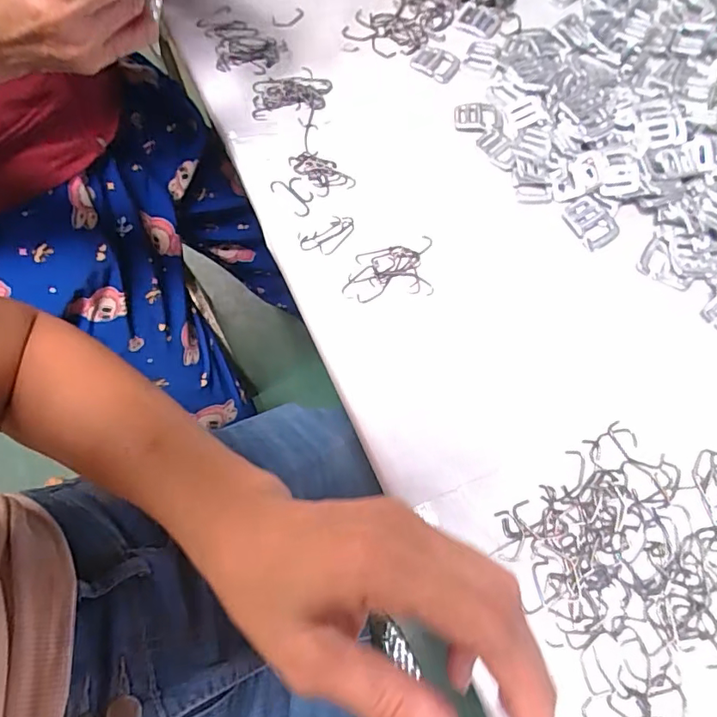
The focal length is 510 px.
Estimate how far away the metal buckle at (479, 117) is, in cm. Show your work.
Edge pixels: (454, 117), (499, 117)
Physical size ≈ 4.2 cm
Size in the image = 499 − 454 = 45 px
Distance = focal length × physical size / size in the image = 510 × 4.2 / 45 = 47.6 cm
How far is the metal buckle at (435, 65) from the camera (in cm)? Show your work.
Edge pixels: (414, 53), (455, 74)
Physical size ≈ 4.6 cm
Size in the image = √((455 − 414)² + (74 − 53)²) = 46 px
Distance = focal length × physical size / size in the image = 510 × 4.6 / 46 = 51.0 cm
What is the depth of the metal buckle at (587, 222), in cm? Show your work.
Edge pixels: (575, 199), (609, 243)
Physical size ≈ 4.6 cm
Size in the image = √((609 − 575)² + (243 − 199)²) = 56 px
Distance = focal length × physical size / size in the image = 510 × 4.6 / 56 = 41.9 cm
